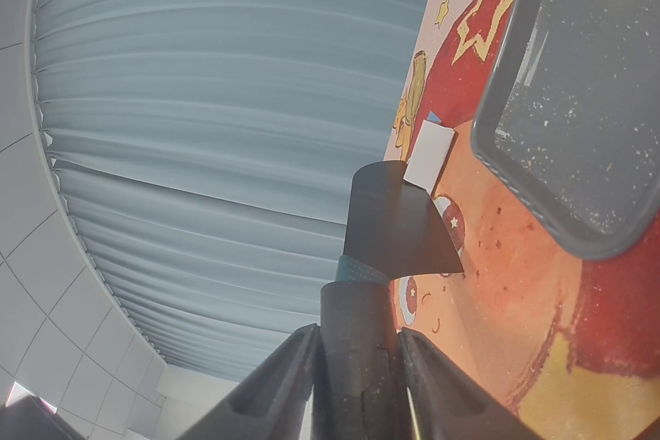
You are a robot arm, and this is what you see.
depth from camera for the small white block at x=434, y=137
17.9 centimetres.
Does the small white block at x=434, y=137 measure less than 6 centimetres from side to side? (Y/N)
Y.
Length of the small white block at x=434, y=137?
around 5.3 centimetres
